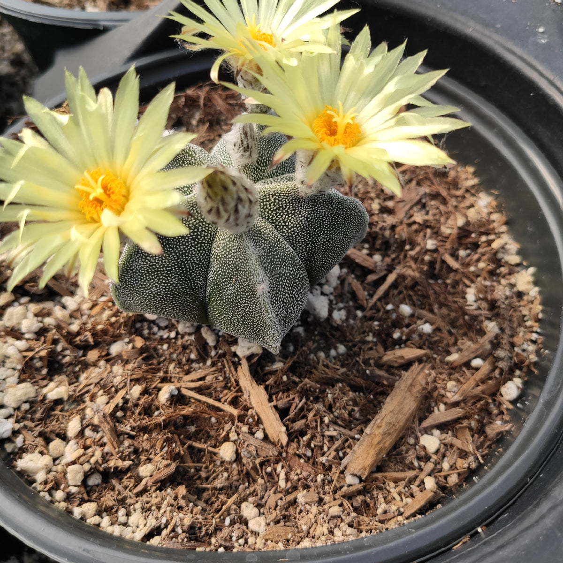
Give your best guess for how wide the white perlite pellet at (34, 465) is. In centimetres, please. It measures about 1.1 centimeters.
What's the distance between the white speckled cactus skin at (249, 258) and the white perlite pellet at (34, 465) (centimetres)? Best guess: 9.5 centimeters.
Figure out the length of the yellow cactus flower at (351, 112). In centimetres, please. around 6.2 centimeters
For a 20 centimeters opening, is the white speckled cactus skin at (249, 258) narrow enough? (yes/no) yes
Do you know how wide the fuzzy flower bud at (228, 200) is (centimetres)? Just about 1.7 centimeters.
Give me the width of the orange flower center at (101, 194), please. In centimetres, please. Roughly 1.3 centimeters.
